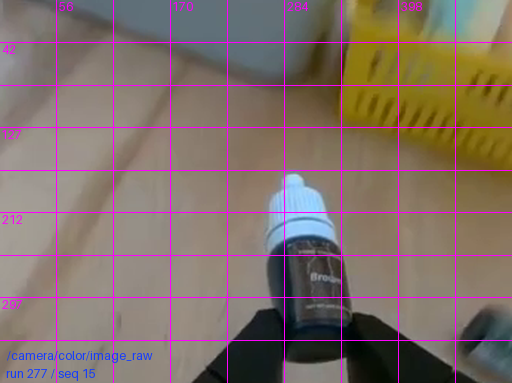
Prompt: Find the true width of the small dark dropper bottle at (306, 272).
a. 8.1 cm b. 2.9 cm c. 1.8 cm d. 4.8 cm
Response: c.

